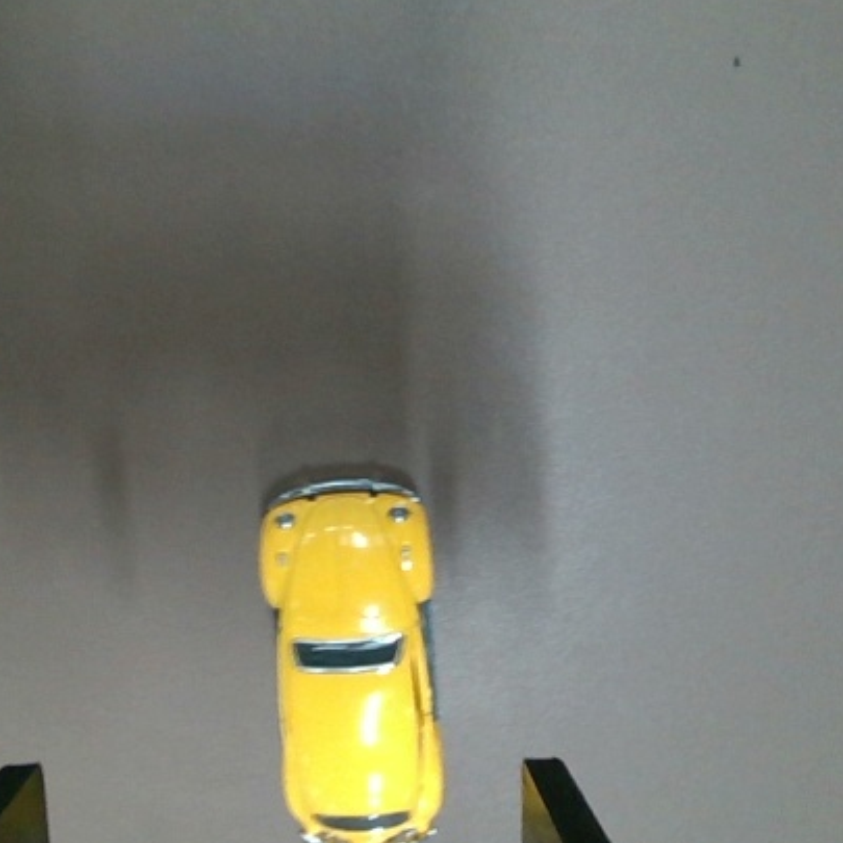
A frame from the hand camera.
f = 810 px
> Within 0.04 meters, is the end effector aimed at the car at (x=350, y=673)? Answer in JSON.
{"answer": true}
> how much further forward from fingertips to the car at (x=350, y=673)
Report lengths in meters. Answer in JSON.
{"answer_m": 0.028}
